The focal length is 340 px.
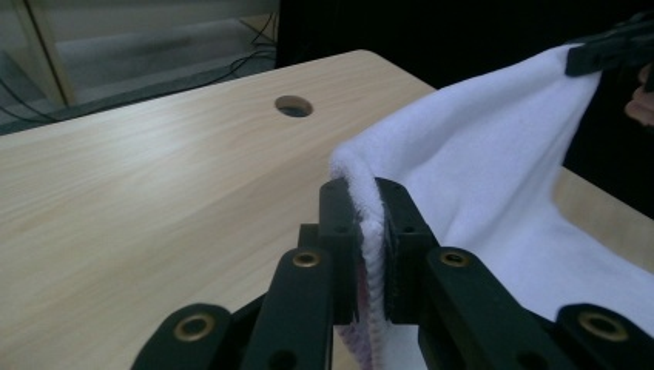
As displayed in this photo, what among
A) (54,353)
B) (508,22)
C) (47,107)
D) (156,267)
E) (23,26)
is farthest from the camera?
(47,107)

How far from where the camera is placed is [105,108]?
1.263 meters

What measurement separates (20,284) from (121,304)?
0.064 meters

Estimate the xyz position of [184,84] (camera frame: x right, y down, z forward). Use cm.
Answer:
(-63.9, -45.3, 149.0)

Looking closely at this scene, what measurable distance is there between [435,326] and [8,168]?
352 millimetres

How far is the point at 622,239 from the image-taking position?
0.383 metres

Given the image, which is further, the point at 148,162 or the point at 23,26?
the point at 23,26

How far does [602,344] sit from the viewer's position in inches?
1.95

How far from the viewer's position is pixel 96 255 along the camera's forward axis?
0.782 feet

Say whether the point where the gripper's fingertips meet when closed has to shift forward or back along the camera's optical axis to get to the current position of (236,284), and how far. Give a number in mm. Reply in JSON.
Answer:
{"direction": "forward", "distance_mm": 133}

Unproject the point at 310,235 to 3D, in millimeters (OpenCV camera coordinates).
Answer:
(-4, 13, 89)

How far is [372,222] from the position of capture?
9.0 cm

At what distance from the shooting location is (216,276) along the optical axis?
247mm

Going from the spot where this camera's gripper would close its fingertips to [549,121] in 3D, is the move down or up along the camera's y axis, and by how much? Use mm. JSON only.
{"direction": "up", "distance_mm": 59}

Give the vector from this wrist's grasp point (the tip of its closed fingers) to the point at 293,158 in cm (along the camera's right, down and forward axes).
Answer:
(-4.5, -3.7, 24.5)

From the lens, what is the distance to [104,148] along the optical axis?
1.015 feet

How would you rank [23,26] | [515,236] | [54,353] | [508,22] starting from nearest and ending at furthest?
[54,353] → [515,236] → [508,22] → [23,26]

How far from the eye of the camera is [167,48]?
1656 mm

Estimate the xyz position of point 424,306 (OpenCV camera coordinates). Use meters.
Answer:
(0.021, 0.026, 0.073)

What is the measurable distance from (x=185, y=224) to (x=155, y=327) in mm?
83

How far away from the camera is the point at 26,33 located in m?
1.031

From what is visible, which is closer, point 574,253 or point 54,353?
point 54,353

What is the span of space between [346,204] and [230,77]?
66.04 inches

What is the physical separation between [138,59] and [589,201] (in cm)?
175.1

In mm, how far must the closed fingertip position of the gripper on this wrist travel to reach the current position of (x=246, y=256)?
175

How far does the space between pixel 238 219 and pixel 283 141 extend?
0.120 meters

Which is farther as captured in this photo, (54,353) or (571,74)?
(571,74)
